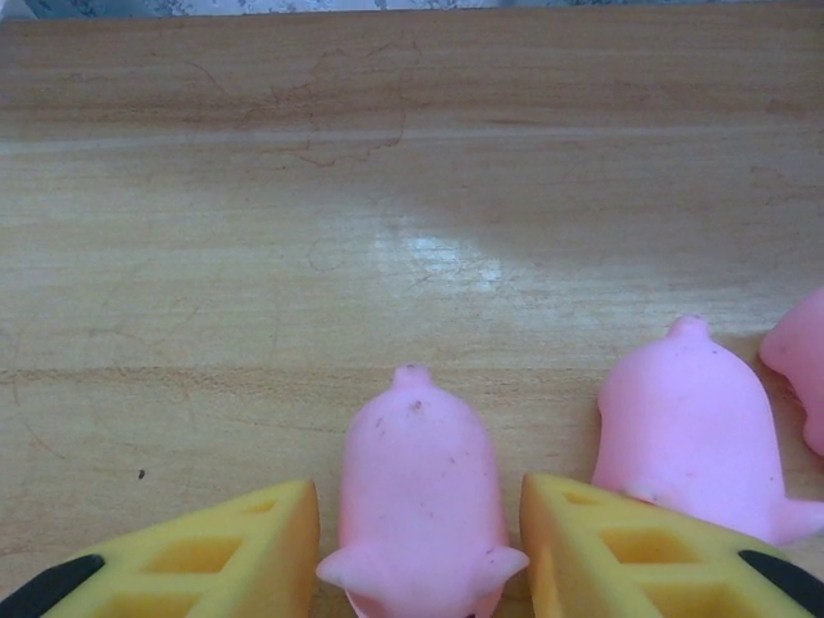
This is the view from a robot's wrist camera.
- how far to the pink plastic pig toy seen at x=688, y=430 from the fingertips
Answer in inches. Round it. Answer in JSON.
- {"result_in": 2}
